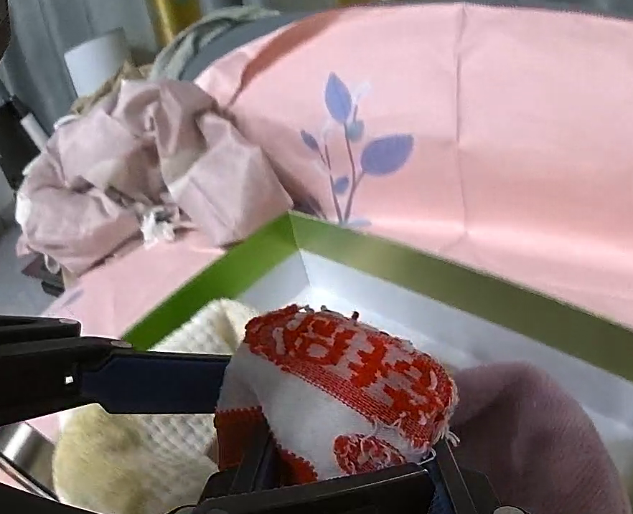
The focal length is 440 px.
- Which one's further back, point x=151, y=84 or the mauve soft cloth at pixel x=538, y=446?
= point x=151, y=84
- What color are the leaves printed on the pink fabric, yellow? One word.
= Blue
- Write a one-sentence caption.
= A black gripper holds a red and white knitted item over a green-rimmed box of soft cloths.
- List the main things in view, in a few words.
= Gripper, red-and-white fabric item, green-rimmed box, cloths, pink fabric
